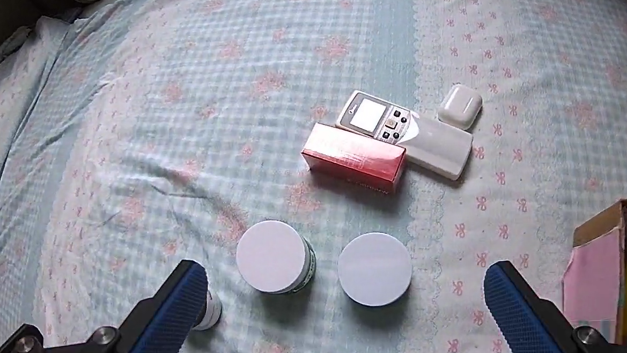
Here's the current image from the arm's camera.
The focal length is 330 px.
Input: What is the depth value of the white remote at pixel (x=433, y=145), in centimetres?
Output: 34.5 cm
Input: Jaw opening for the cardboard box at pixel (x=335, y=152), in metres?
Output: 0.050 m
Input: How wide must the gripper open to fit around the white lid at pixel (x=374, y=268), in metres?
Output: 0.066 m
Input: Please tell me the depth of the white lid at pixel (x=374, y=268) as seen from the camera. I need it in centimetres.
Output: 28.5 cm
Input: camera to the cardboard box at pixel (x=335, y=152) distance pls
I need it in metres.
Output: 0.336 m
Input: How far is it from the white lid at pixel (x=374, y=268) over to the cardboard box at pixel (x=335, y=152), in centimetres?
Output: 12.3 cm
